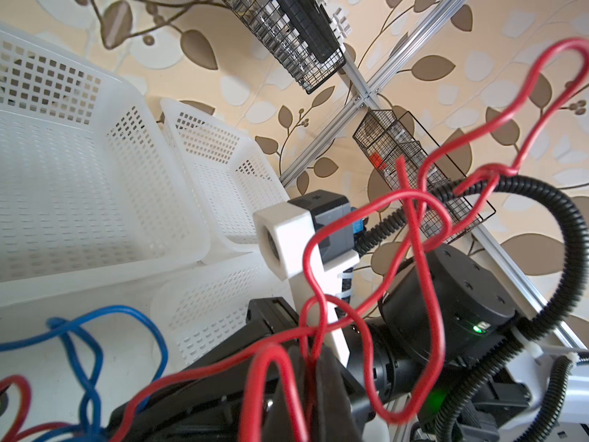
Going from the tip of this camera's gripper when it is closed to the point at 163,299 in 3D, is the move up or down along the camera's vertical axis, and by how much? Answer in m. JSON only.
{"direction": "down", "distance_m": 0.027}

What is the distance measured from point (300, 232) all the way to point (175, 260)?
9.55 inches

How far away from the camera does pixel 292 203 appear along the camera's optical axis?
130 millimetres

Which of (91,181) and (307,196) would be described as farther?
(91,181)

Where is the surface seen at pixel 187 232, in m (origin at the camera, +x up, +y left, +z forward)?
(-0.015, 0.154, 0.369)

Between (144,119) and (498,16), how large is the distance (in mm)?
864

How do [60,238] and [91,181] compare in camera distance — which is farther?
[91,181]

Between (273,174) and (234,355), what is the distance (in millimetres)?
544

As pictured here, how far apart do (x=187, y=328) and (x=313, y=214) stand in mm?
338

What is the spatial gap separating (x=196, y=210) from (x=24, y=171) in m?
0.22

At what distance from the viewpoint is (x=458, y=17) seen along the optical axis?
2.152 feet

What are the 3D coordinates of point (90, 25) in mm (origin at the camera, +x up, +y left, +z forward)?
(273, 303, 390)

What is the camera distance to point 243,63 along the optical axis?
0.54 metres

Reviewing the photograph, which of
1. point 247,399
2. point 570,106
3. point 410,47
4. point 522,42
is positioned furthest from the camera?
point 410,47

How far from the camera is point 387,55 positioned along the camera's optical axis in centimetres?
72.3

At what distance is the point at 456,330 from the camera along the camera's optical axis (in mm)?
137

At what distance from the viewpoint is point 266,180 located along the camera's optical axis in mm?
650

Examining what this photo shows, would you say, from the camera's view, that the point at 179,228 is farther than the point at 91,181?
No

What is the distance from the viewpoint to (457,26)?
25.86 inches

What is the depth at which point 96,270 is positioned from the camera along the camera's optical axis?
0.802ft

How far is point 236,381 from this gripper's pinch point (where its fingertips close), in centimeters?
4.7

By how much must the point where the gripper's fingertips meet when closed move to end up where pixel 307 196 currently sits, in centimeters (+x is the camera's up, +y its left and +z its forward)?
(6.3, -0.2, 4.2)

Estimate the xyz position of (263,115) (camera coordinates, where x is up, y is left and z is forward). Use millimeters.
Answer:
(267, 83, 678)

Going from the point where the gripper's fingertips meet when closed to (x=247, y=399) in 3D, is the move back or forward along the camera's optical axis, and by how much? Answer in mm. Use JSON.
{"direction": "back", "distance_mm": 32}

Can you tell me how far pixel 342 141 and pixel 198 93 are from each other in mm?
477

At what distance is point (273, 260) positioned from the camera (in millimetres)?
127

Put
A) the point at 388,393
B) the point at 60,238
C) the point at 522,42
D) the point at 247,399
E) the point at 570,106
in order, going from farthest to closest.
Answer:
the point at 522,42 → the point at 570,106 → the point at 60,238 → the point at 388,393 → the point at 247,399
